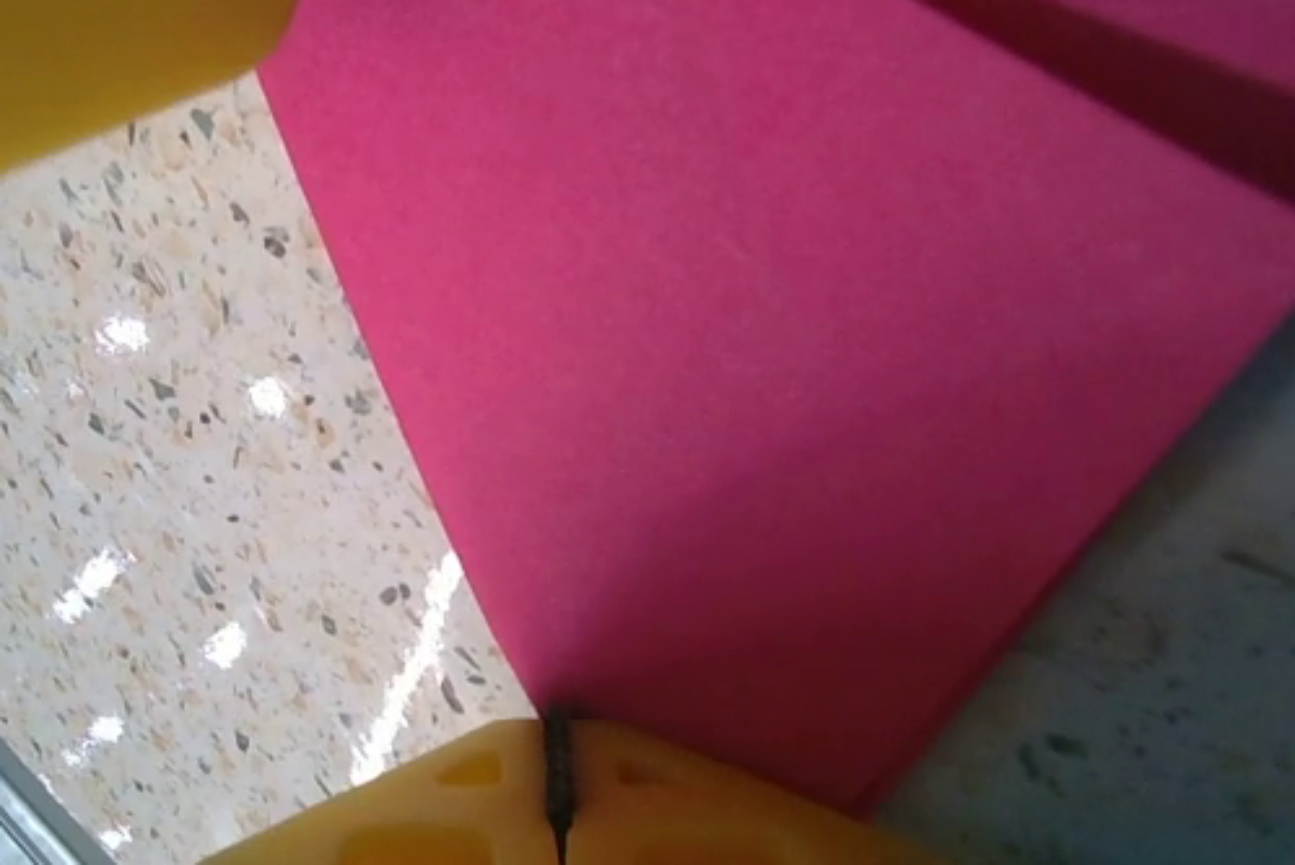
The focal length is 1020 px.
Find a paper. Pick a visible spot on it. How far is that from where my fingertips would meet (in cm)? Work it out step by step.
Where the fingertips would meet: at (566, 775), depth ≈ 9.3 cm
Paper: at (787, 315), depth ≈ 6.4 cm
Forward = object depth − fingertip depth = 6.4 − 9.3 = -2.9 cm
Right of the fingertips ≈ 1.3 cm
Down from the fingertips ≈ -4.0 cm
Straight-line distance = √(forward² + right² + down²) = √((-2.9)² + 1.3² + (-4.0)²) = 5.1 cm
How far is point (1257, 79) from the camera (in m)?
0.05
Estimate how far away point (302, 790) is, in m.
0.13
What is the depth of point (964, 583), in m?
0.06
